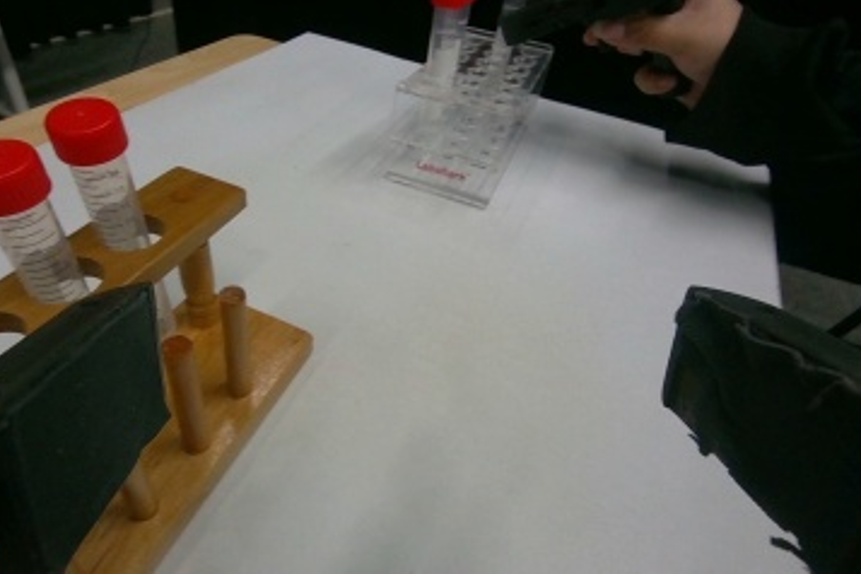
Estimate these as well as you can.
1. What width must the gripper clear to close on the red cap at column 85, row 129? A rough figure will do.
2 cm.
